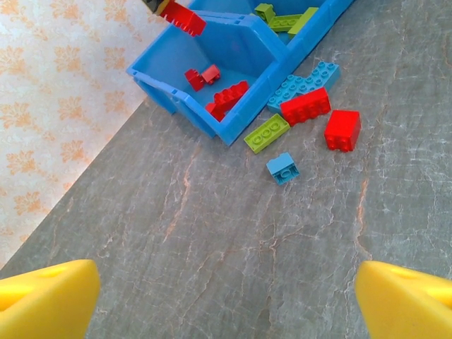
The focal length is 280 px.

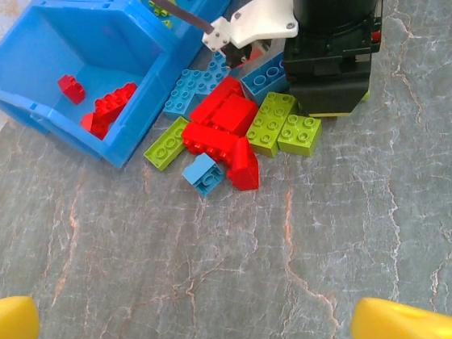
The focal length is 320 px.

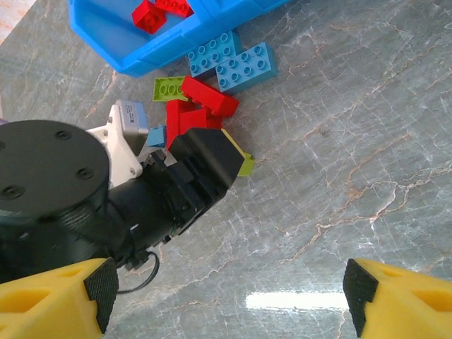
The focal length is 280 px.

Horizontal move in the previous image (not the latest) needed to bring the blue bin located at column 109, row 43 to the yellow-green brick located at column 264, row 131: right.
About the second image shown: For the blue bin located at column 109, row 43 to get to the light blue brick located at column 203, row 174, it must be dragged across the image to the right.
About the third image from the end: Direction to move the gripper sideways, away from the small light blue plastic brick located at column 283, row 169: left.
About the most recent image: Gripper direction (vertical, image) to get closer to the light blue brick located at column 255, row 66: up.
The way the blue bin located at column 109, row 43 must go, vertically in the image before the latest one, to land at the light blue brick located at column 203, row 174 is down.
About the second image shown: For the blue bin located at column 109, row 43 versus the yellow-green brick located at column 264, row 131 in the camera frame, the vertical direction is up.
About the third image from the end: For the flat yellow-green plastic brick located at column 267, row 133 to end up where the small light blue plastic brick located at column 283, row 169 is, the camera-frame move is 0.01m to the right, 0.05m down and 0.07m back.
